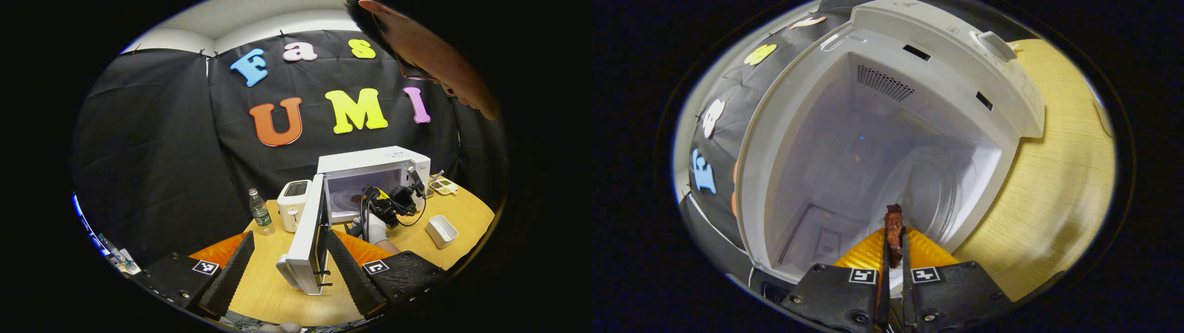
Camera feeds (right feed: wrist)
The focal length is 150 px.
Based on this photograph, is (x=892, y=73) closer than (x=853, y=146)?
Yes

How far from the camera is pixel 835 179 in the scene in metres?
0.351

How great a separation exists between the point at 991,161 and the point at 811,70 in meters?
0.176

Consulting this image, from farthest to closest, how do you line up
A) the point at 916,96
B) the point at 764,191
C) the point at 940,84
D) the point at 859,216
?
the point at 859,216 → the point at 916,96 → the point at 940,84 → the point at 764,191

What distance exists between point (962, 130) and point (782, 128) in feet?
0.494

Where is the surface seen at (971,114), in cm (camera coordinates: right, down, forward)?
(6.7, -5.2, 10.0)

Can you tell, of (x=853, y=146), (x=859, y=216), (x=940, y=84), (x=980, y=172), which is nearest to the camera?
(x=940, y=84)

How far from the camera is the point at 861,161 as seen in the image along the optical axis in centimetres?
34.8

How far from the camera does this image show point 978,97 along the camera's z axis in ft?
0.306

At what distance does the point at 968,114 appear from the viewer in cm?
10.0

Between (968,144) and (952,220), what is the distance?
10.3 centimetres

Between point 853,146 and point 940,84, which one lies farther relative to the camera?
point 853,146

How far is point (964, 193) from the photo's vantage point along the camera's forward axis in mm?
144

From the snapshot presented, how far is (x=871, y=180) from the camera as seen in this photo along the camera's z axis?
14.46 inches

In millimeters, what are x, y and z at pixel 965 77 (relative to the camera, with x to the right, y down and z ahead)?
(60, -84, 84)

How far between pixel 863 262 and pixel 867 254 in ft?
0.033

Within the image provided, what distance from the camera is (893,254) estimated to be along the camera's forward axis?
9.6cm

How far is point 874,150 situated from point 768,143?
286mm

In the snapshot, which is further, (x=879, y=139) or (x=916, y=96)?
(x=879, y=139)

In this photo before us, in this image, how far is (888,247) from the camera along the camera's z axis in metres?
0.095

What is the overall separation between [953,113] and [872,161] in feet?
0.869

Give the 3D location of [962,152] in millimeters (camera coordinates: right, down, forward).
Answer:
(91, -24, 170)

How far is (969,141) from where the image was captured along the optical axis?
14.7 cm
